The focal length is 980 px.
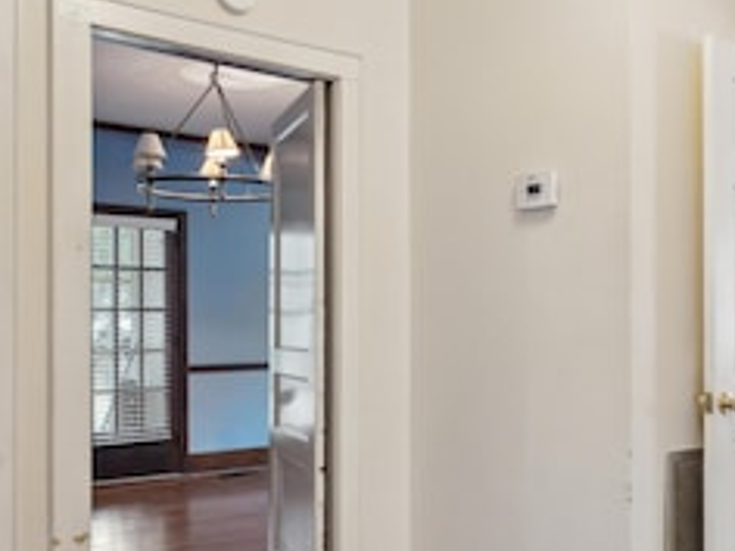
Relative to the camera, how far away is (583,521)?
3004 millimetres

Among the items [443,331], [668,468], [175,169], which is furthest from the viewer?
[175,169]

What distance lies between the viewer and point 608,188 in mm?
2984

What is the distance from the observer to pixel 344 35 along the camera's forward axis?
12.1 feet

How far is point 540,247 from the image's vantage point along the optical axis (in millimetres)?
3227

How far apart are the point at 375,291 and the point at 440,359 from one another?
1.17ft

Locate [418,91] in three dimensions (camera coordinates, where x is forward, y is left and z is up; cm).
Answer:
(381, -21, 70)

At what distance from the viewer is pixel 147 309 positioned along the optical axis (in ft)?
27.1

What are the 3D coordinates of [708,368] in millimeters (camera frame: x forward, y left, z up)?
(2910, -1063, -289)

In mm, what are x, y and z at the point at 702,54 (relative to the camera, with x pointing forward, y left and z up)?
(3049, -1076, 711)

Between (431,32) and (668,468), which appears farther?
(431,32)

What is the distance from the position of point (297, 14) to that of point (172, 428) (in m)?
5.28

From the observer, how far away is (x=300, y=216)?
3.89m

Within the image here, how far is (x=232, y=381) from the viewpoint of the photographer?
28.0 ft

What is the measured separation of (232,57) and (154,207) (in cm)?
496

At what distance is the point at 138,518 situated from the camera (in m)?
6.46

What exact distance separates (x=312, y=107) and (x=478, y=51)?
2.16 feet

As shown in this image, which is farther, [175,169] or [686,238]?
[175,169]

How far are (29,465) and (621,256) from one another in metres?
1.84

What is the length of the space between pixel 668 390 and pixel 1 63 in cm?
217

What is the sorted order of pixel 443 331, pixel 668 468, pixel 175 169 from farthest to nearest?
pixel 175 169, pixel 443 331, pixel 668 468

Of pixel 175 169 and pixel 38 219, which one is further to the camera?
pixel 175 169

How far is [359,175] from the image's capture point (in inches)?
145
